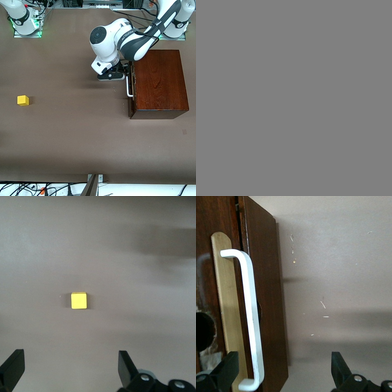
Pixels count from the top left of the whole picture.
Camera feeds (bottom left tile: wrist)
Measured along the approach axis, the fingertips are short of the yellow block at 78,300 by 36.8 centimeters.
